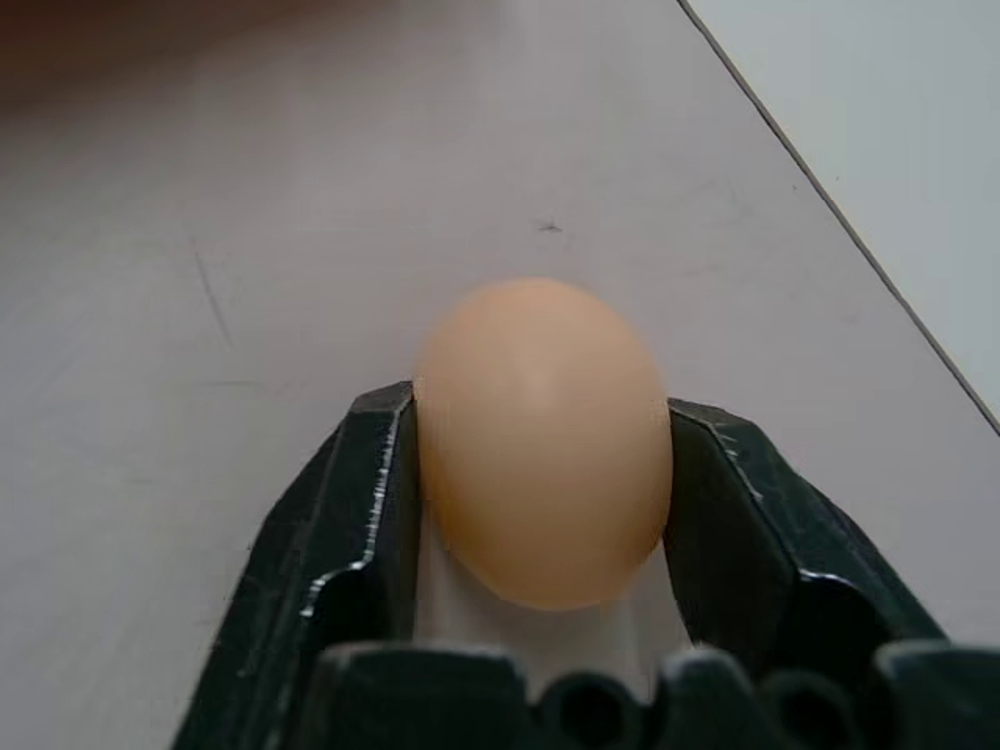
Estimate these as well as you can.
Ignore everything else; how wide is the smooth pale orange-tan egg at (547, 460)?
Best guess: 3.4 cm.
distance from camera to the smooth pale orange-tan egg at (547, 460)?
7.7 cm, roughly.
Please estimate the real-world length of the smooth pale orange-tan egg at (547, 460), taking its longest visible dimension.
4.8 cm or so.
